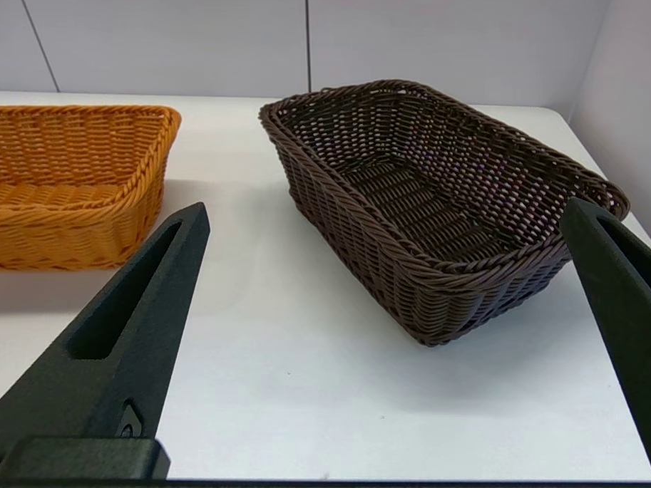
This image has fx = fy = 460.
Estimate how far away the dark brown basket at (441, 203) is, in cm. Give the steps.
Real size ≈ 19.1 cm
Edge pixels: (337, 255), (493, 118)
Size in the image = √((493 - 337)² + (255 - 118)²) = 208 px
Distance from the camera = focal length × real size / size in the image = 460 × 19.1 / 208 = 42.2 cm
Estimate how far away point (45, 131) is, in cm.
47.2
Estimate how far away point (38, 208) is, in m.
0.34
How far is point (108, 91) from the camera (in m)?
0.69
